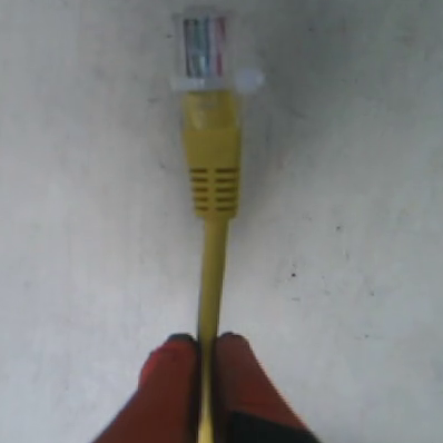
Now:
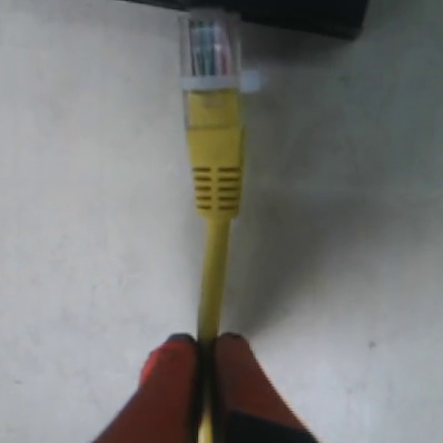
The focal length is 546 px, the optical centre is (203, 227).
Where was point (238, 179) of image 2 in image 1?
moved
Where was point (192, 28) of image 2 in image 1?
moved
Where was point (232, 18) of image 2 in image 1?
moved
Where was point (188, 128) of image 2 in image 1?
moved
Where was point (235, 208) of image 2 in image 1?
moved
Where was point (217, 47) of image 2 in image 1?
moved
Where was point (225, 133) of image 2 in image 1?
moved
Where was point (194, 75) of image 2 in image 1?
moved
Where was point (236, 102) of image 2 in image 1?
moved
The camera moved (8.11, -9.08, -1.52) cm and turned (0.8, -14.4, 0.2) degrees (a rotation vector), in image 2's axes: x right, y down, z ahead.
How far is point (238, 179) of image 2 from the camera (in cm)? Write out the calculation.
Match in image 1: it moved, so can't triangulate
Depth ≈ 11.0 cm
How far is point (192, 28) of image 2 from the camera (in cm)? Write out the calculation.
Match in image 1: it moved, so can't triangulate
Depth ≈ 10.1 cm
